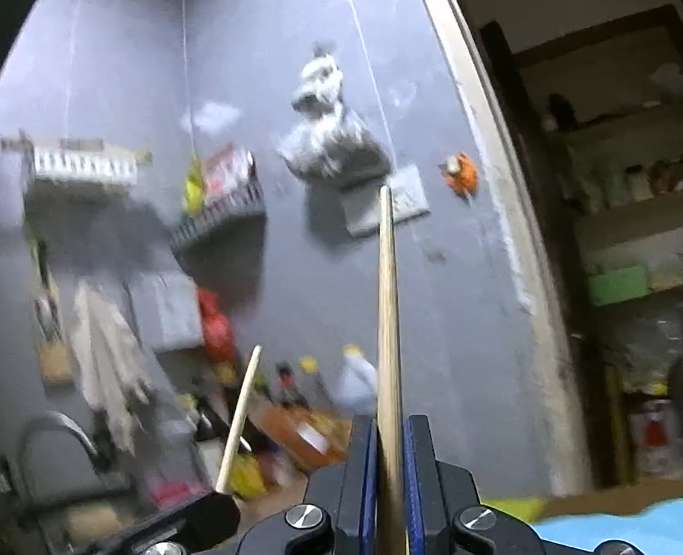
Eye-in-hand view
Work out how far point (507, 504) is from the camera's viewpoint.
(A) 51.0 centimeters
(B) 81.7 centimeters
A
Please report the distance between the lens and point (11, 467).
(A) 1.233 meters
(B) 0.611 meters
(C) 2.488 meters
B
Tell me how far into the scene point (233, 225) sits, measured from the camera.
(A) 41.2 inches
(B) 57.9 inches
A
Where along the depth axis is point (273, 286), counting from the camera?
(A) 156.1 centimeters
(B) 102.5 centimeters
B
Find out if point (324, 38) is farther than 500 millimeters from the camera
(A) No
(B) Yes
B
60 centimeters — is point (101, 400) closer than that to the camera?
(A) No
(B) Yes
A
